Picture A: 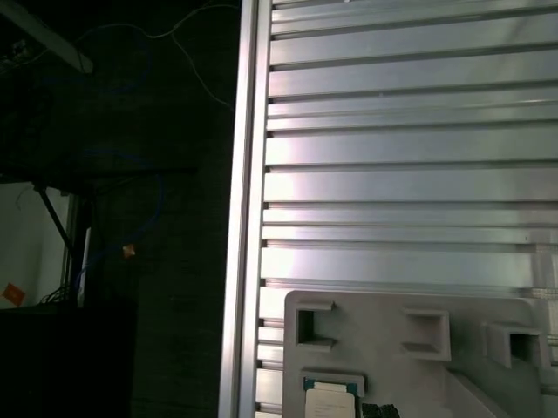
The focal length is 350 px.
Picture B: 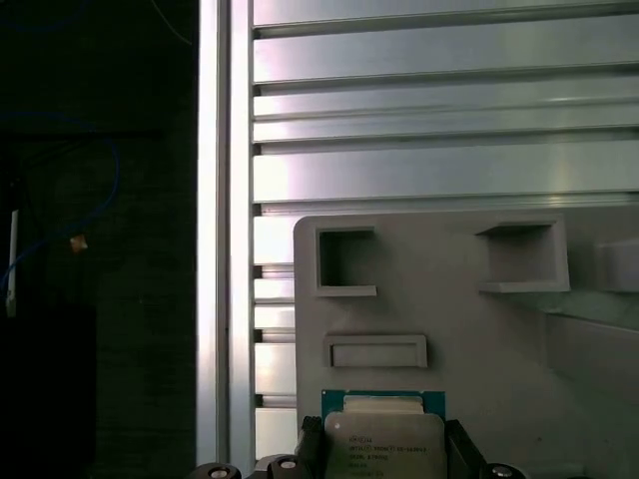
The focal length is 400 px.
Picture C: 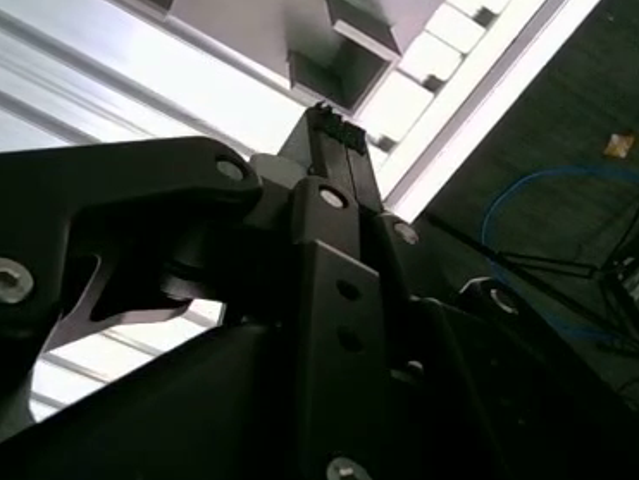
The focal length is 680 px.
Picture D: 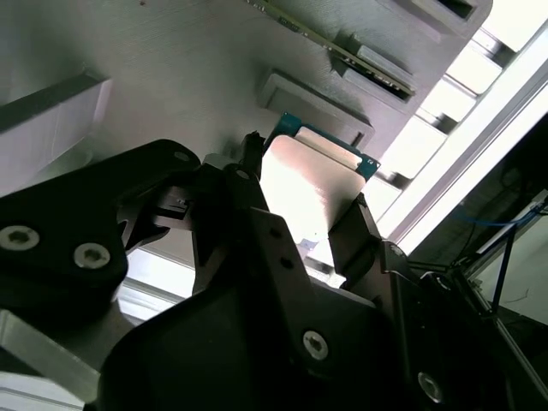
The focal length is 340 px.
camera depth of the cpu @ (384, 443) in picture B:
123 mm
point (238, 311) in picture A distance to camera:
344 mm
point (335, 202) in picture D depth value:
146 mm
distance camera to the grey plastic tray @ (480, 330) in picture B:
228 mm
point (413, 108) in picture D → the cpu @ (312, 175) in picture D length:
72 mm
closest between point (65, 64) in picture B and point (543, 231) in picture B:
point (543, 231) in picture B
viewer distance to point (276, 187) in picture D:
140 mm
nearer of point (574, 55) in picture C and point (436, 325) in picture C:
point (436, 325) in picture C
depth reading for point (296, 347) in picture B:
237 mm
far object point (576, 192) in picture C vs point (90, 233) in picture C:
point (576, 192) in picture C
